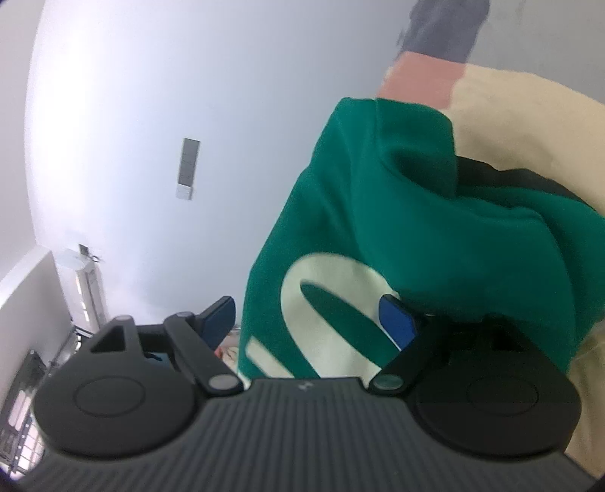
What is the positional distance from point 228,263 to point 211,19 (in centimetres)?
145.5

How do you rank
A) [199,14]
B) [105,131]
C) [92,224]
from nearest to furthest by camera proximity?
[199,14]
[105,131]
[92,224]

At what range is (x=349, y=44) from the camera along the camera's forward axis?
1.190 metres

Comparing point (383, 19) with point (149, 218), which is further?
point (149, 218)

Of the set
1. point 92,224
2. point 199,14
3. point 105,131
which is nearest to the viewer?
point 199,14

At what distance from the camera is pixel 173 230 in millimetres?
1595

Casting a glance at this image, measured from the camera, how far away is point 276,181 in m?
1.519

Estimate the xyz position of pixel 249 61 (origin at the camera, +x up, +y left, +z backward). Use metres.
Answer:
(0.912, 0.300, -1.210)

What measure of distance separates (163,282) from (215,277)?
1.302 ft

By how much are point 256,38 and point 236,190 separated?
84.5 cm

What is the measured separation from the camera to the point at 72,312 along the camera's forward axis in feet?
5.428

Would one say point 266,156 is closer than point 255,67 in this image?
No

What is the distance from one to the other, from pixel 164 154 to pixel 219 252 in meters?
0.685

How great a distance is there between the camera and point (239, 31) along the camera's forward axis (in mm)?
1128

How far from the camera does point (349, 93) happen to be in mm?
1319

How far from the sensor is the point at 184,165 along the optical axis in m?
1.434

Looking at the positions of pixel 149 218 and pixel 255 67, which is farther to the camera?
pixel 149 218

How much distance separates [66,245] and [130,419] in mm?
2341

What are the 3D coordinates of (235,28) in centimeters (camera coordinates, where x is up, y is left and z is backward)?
(109.0, 37.4, -111.4)

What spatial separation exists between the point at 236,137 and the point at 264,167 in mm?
224

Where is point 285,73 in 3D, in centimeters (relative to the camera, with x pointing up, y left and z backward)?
(84.8, 11.4, -125.6)

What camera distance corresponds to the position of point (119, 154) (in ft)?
4.413

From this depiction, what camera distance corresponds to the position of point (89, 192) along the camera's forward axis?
55.58 inches
